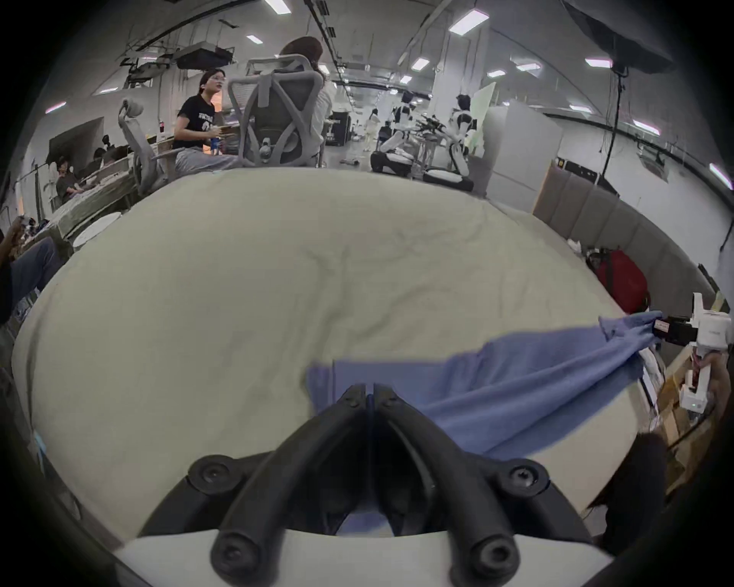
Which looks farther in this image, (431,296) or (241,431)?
(431,296)

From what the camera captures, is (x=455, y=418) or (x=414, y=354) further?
(x=414, y=354)

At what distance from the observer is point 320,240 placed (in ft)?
1.16

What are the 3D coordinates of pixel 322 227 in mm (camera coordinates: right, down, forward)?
(-86, -127, 394)

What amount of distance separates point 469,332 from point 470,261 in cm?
19.1

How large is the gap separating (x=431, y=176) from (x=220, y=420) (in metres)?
3.21

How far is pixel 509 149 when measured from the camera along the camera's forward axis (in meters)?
2.21

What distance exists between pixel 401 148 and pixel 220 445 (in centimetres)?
445.6

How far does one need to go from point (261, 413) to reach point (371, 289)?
19.0 centimetres

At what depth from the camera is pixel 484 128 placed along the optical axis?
2596mm

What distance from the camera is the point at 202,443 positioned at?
10.9cm

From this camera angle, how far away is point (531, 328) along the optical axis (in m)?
0.27

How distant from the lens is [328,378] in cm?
16.9

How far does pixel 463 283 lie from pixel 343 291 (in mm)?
190

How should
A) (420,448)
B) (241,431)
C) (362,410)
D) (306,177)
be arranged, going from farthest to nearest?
(306,177) > (241,431) > (362,410) > (420,448)

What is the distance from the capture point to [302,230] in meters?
0.37

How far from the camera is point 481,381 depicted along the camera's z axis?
0.18 m

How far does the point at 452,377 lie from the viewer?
179 millimetres

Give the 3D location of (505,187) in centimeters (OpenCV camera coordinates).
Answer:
(206.4, -159.9, 258.8)

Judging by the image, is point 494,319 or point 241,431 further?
point 494,319

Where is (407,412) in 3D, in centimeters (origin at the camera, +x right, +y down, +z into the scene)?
(1.7, 5.0, 8.2)

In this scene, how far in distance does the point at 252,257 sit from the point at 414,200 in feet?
1.74

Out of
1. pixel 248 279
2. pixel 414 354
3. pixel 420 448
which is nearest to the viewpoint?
pixel 420 448
